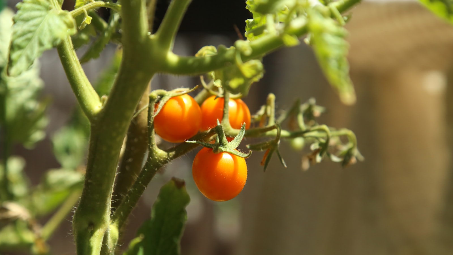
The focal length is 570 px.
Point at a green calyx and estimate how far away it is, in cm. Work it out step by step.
Pixel: (224, 142)
Opposite edges: (186, 140), (251, 150)
Apparent size = √((251 - 186)² + (150 - 140)²) = 66 px
Real size ≈ 3.0 cm
Depth = focal length · real size / apparent size = 570 · 3.0 / 66 = 25.9 cm
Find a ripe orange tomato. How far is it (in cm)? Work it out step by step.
Pixel: (219, 174)
Opposite edges: (193, 162), (243, 186)
Apparent size = √((243 - 193)² + (186 - 162)²) = 55 px
Real size ≈ 2.6 cm
Depth = focal length · real size / apparent size = 570 · 2.6 / 55 = 26.9 cm
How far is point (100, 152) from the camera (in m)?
0.238
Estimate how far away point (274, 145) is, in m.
0.278
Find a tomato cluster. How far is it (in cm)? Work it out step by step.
Pixel: (206, 161)
Opposite edges: (182, 95), (235, 196)
Apparent size = √((235 - 182)² + (196 - 95)²) = 114 px
Real size ≈ 5.5 cm
Depth = focal length · real size / apparent size = 570 · 5.5 / 114 = 27.5 cm
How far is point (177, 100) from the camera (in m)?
0.280
